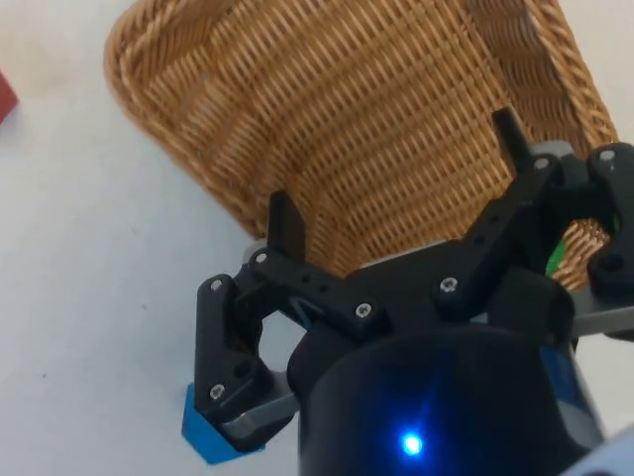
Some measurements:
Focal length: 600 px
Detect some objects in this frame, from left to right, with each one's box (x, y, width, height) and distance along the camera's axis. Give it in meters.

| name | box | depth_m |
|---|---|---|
| red block | [0, 73, 18, 49] | 0.334 |
| brown wicker basket | [105, 0, 511, 274] | 0.348 |
| blue block | [181, 384, 70, 80] | 0.461 |

